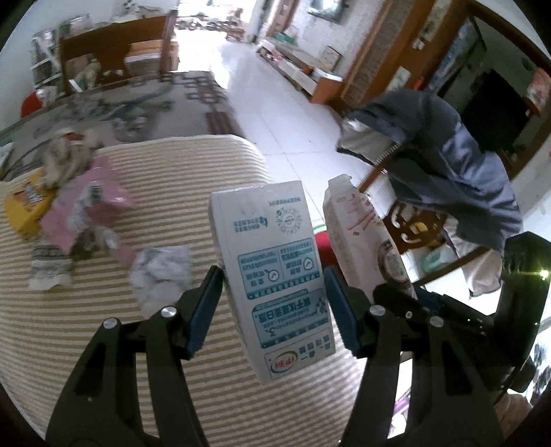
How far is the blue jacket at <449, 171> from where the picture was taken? 346 mm
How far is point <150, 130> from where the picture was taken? 319 mm
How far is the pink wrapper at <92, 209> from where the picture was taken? 149 mm
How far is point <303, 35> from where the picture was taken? 2245 mm
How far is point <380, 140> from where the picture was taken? 518 mm
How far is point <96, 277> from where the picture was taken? 181 mm
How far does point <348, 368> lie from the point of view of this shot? 207 mm
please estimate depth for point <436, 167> 376 mm
